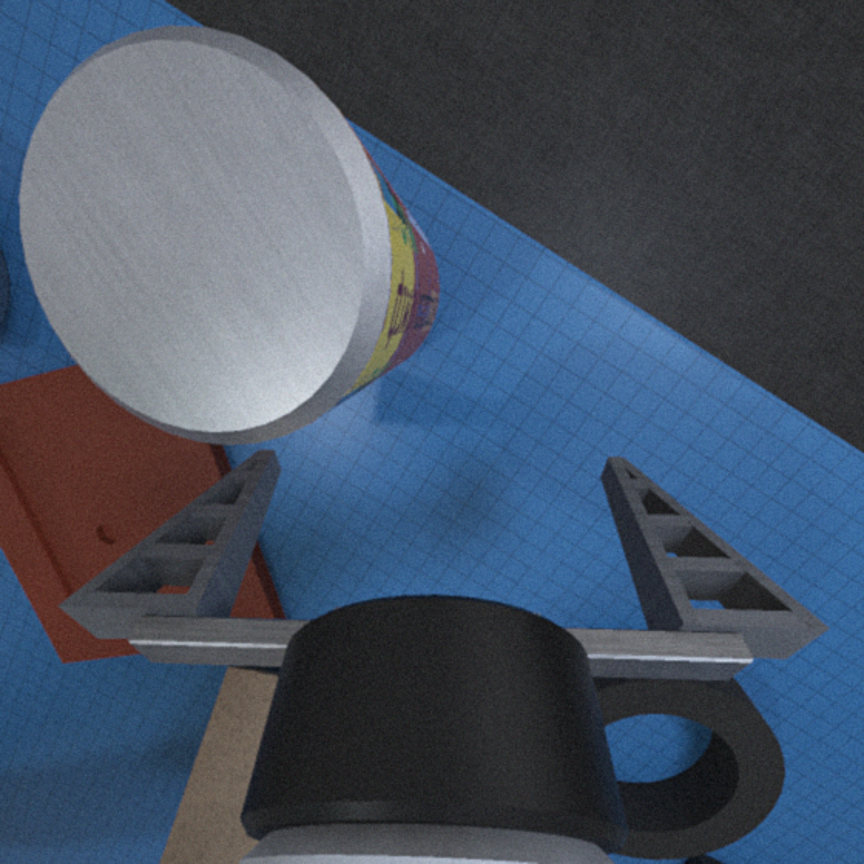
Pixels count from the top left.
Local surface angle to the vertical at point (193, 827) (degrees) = 46
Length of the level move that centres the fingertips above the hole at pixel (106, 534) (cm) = 18.8
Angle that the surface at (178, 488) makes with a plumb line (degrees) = 90
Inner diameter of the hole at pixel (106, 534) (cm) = 1.2
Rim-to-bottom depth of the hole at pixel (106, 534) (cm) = 0.4
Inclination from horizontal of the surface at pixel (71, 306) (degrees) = 0
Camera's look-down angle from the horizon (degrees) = 73
